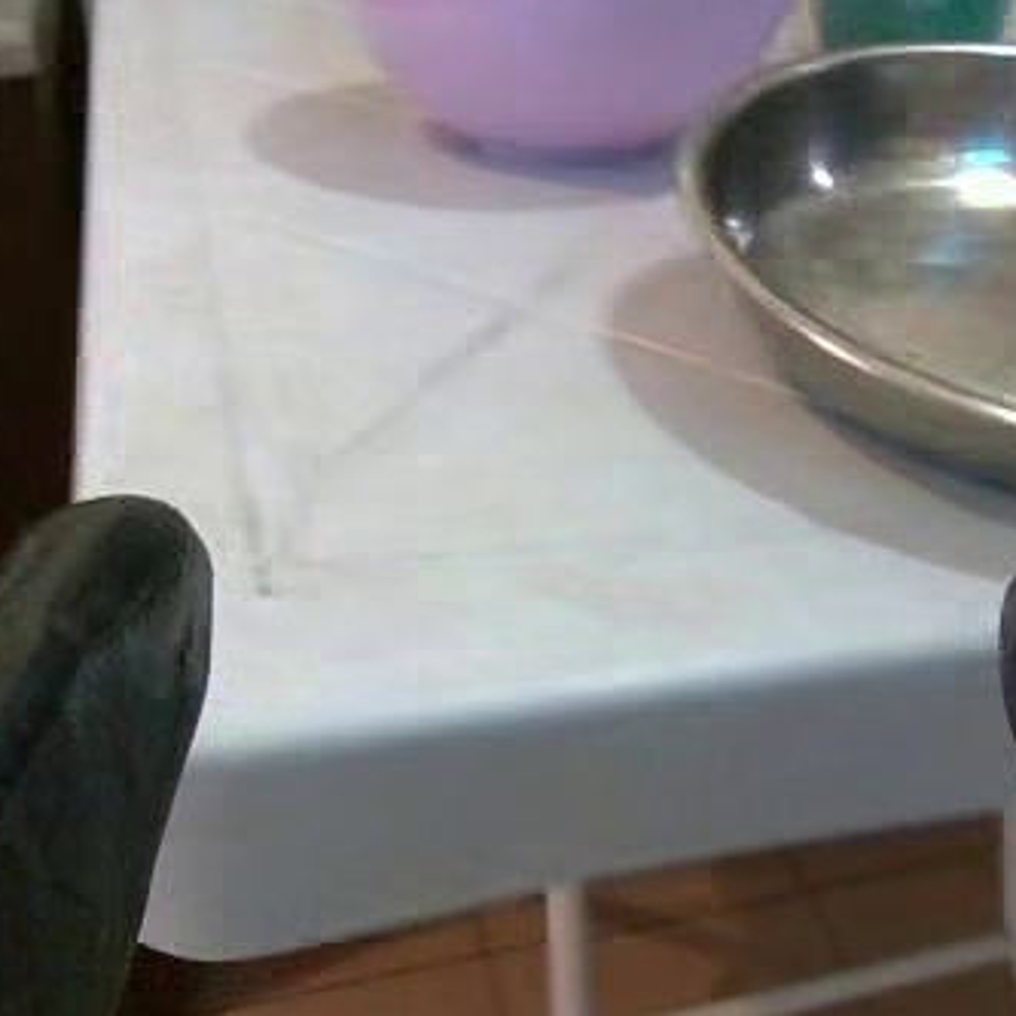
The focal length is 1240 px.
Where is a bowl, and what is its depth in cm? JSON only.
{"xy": [547, 16], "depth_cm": 32.0}
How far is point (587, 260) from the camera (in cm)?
29.8
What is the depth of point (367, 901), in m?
0.178
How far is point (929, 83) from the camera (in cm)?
31.1
